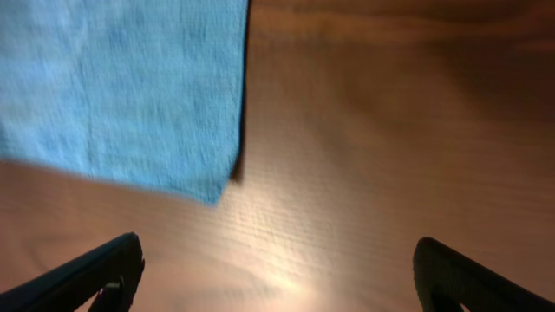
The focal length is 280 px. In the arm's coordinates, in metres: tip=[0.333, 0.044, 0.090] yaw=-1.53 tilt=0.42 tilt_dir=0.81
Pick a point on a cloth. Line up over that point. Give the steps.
Cloth: at (122, 68)
Going straight down, the gripper lands at: (320, 187)
Offset right in the image ≈ -0.166 m
Offset up in the image ≈ 0.088 m
Image right, in the arm's axes = (cos(yaw), sin(yaw)) = (cos(-1.53), sin(-1.53)) = (0.041, -0.999)
Image up, in the arm's axes = (-sin(yaw), cos(yaw)) = (0.999, 0.041)
Move = offset right * image right + offset up * image up = -0.166 * (0.041, -0.999) + 0.088 * (0.999, 0.041) = (0.081, 0.169) m
Goal = tip + move = (0.333, 0.044) + (0.081, 0.169) = (0.414, 0.213) m
Distance to move = sqrt(0.081^2 + 0.169^2) = 0.187 m
Lined up before the move (within 0.02 m)? 0.187 >= 0.02, so no
